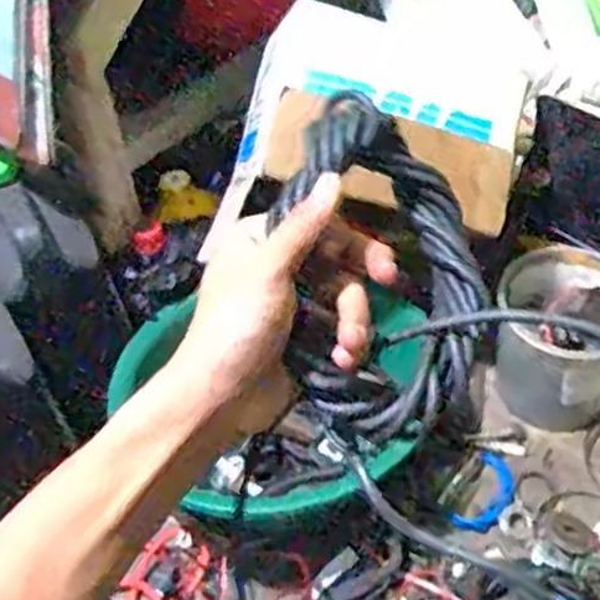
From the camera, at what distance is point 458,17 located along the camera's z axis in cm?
108.9

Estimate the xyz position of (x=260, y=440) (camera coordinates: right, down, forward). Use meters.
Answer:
(-0.041, 0.152, 0.916)

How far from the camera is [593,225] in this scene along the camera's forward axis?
3.166 feet

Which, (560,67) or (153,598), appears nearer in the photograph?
(153,598)

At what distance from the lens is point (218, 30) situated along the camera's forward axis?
39.00 inches

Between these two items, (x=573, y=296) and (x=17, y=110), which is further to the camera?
(x=573, y=296)

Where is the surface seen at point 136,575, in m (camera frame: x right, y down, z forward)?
(-0.170, 0.290, 0.912)

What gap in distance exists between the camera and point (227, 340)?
0.371m

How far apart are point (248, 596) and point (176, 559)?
90 mm

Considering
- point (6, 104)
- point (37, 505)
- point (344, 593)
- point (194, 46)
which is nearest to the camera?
point (37, 505)

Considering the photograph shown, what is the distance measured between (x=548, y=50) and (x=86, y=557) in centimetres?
93.7

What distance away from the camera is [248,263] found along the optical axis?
37.6 centimetres

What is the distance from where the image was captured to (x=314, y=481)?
3.005 ft

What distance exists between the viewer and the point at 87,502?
37.4 centimetres

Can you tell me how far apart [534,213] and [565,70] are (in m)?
0.217

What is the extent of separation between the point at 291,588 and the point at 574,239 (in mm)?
519

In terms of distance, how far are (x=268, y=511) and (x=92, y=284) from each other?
1.072 feet

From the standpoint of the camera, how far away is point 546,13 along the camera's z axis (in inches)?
43.85

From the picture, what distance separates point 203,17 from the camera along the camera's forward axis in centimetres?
96.0

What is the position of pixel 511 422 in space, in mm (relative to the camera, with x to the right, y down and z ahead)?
(267, 152, 1013)

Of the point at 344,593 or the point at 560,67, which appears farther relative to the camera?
the point at 560,67

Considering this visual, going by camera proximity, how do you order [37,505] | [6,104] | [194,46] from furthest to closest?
[194,46] > [6,104] > [37,505]

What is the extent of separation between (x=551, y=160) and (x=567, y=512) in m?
0.413
